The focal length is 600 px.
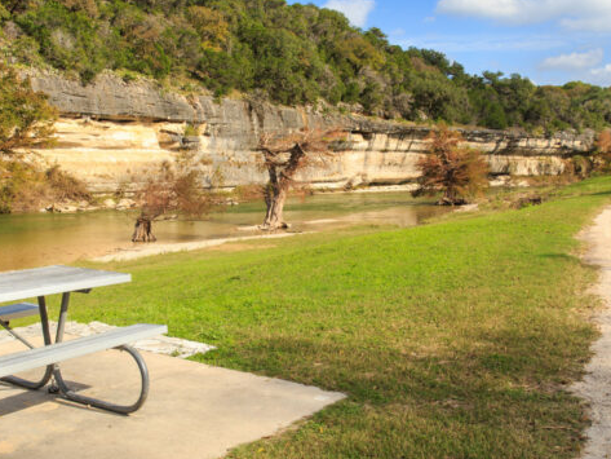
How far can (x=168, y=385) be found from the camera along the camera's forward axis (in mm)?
5270

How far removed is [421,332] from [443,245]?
7.72m

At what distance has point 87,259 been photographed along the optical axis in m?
20.2

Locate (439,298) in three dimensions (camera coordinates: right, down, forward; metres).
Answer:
(1.94, 1.00, 8.96)

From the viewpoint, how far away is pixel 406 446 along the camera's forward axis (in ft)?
13.0

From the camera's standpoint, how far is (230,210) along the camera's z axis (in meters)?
46.5

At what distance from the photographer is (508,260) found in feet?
39.8

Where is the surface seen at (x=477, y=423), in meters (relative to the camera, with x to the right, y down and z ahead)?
(1.24, 1.41, 4.45)

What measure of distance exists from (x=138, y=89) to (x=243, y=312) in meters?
47.9

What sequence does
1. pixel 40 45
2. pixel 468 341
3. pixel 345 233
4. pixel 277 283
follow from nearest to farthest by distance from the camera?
pixel 468 341
pixel 277 283
pixel 345 233
pixel 40 45

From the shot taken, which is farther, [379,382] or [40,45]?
[40,45]

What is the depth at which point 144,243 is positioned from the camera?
83.2ft

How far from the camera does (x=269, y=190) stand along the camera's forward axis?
30.7 meters

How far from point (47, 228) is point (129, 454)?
1217 inches

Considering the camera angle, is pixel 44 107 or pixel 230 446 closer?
pixel 230 446

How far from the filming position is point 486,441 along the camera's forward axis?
4106mm

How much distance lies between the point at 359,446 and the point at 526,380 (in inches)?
88.1

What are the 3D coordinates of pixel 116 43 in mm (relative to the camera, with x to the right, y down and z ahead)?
(-18956, -18633, 59452)

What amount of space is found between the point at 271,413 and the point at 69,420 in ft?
5.12

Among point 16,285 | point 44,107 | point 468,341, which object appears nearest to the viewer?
point 16,285

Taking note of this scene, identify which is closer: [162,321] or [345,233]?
[162,321]

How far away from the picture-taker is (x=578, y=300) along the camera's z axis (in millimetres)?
8902

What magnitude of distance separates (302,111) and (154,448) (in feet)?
224
